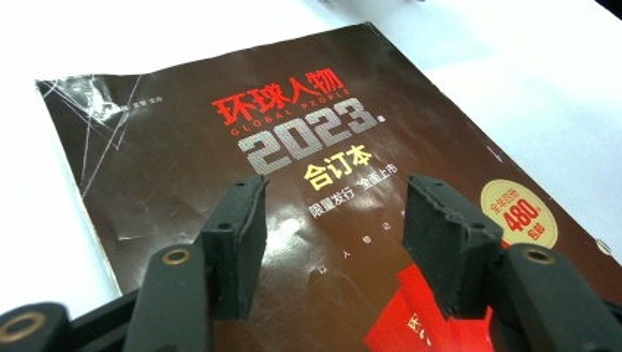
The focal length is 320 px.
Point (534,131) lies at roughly 9.1 in from the camera.
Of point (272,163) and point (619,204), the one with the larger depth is point (619,204).
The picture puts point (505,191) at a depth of 7.1 in.
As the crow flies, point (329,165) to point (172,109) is 3.2 in.
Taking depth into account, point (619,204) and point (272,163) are 8.9 in apart.
